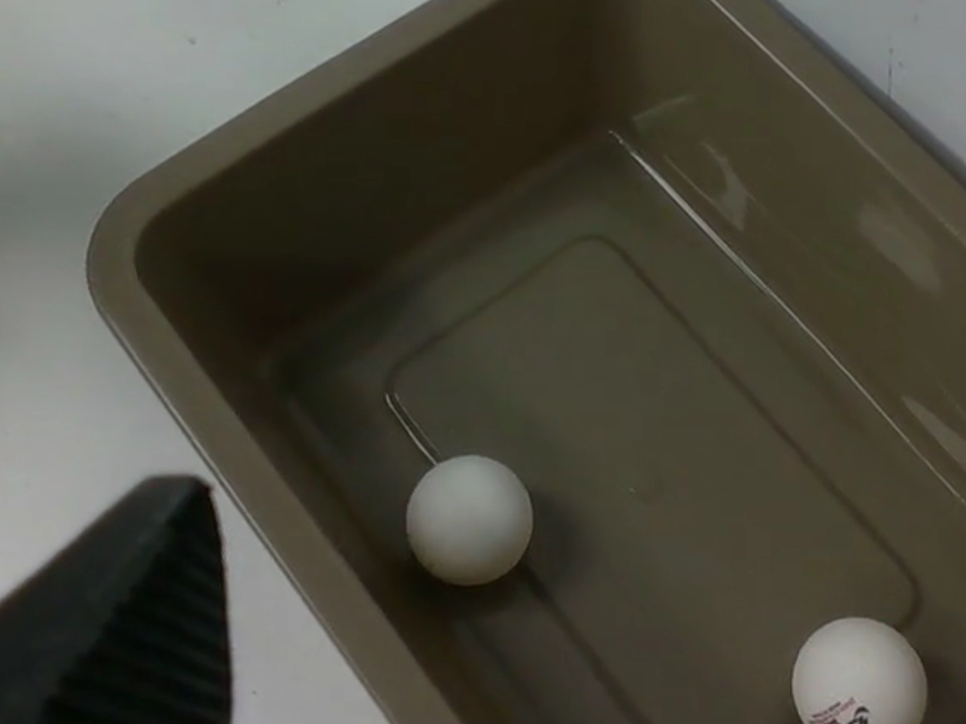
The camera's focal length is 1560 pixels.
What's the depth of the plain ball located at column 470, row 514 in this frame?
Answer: 49.0 centimeters
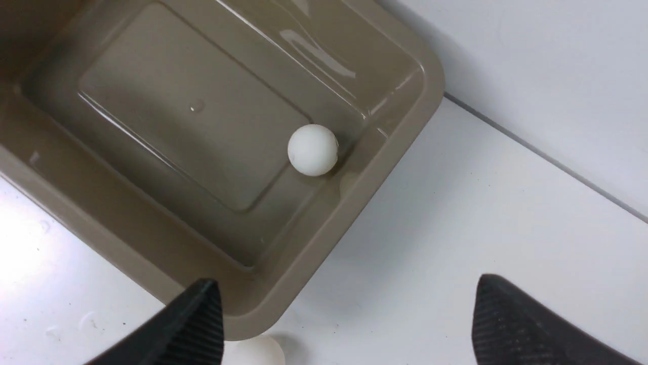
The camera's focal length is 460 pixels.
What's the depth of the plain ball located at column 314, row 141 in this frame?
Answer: 33.8 centimeters
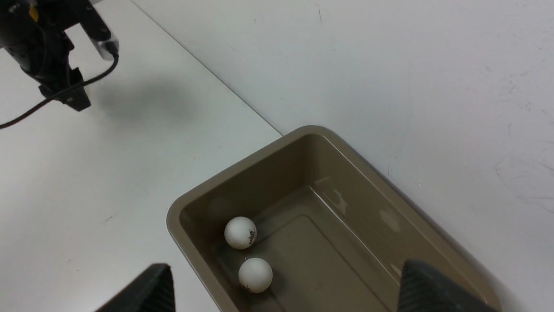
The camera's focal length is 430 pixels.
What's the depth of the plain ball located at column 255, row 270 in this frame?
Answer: 49.2 centimeters
